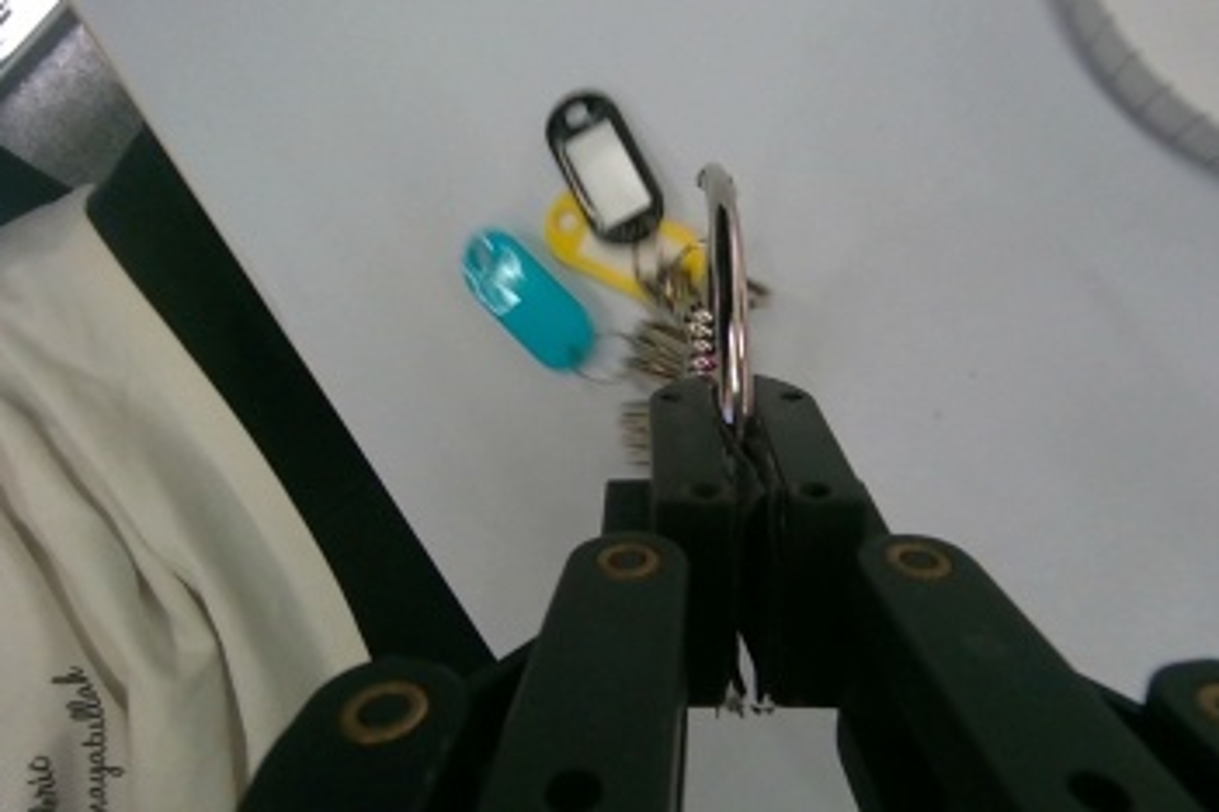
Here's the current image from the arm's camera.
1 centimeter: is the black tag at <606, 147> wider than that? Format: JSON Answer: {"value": true}
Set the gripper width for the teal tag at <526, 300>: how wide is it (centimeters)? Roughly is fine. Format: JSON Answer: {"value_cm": 2}
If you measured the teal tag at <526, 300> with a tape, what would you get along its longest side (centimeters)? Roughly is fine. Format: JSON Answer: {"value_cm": 5}
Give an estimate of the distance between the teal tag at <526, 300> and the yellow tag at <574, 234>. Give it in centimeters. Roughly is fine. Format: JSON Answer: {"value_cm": 2}
